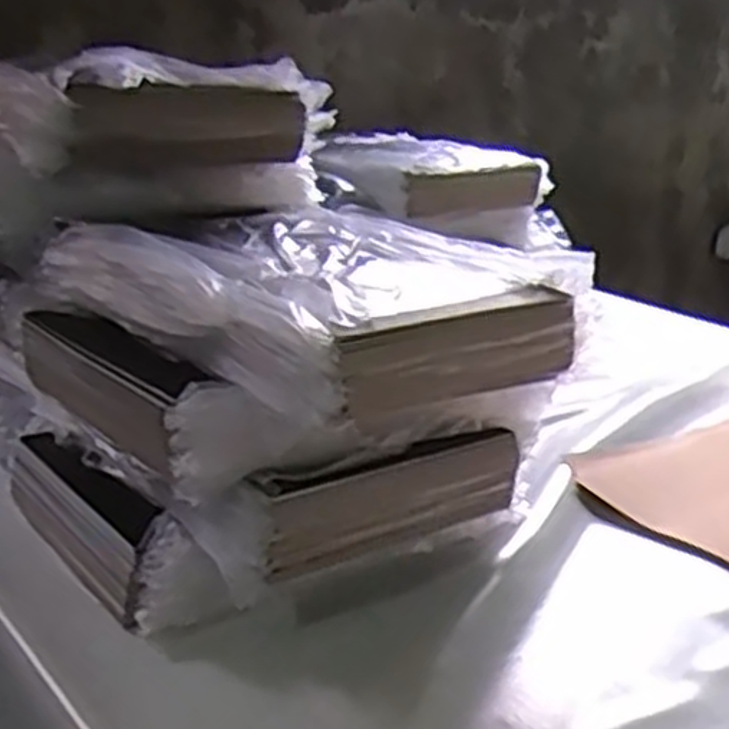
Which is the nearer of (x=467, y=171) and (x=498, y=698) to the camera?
(x=498, y=698)

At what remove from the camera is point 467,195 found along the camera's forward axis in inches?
56.39

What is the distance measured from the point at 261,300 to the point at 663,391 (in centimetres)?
74.8

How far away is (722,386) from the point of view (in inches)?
52.26

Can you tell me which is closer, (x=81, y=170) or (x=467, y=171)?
(x=81, y=170)

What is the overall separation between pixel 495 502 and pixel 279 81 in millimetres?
475

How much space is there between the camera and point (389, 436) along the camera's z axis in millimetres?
754

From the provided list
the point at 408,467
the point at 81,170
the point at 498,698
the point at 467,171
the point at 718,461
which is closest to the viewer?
the point at 498,698

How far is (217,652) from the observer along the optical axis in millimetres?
745

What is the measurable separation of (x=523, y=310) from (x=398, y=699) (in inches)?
11.95

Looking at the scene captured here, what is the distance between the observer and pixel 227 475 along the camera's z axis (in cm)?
70.9

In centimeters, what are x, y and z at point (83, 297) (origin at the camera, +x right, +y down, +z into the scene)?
(-24.2, -5.7, 87.3)

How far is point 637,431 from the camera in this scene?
1.18 metres

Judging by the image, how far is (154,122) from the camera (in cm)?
93.9

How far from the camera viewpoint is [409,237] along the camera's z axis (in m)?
0.92

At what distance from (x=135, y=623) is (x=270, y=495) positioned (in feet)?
0.47

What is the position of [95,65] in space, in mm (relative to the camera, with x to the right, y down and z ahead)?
(-241, -268, 909)

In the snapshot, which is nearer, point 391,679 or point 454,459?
point 391,679

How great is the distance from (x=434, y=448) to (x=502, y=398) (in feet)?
0.23

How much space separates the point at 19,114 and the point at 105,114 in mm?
91

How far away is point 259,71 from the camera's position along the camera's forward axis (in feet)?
3.35

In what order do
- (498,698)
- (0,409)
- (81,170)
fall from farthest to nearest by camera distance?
(0,409) → (81,170) → (498,698)

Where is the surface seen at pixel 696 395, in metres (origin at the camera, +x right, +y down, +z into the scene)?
(0.423, 0.039, 1.282)
